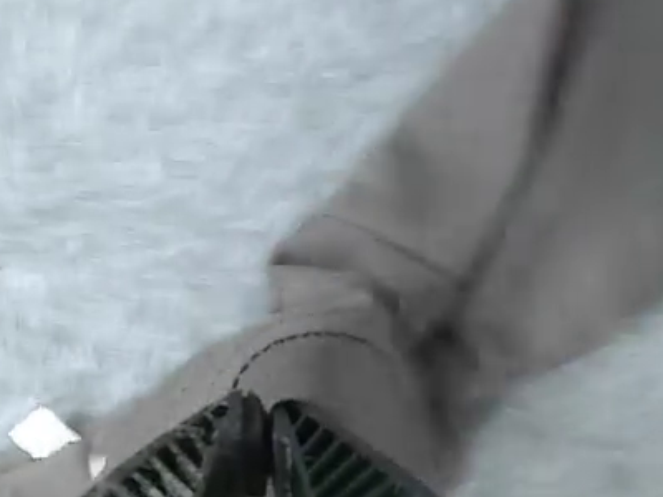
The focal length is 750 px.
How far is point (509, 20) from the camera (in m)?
0.182
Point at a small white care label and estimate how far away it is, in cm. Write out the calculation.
Position in the image: (42, 434)
Edge pixels: (23, 419), (58, 449)
Span in the image = √((58 - 23)² + (449 - 419)²) = 46 px
True span ≈ 1.6 cm
Depth = focal length × true span / span in the image = 750 × 1.6 / 46 = 26.1 cm
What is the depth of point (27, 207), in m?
0.231
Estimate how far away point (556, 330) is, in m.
0.190
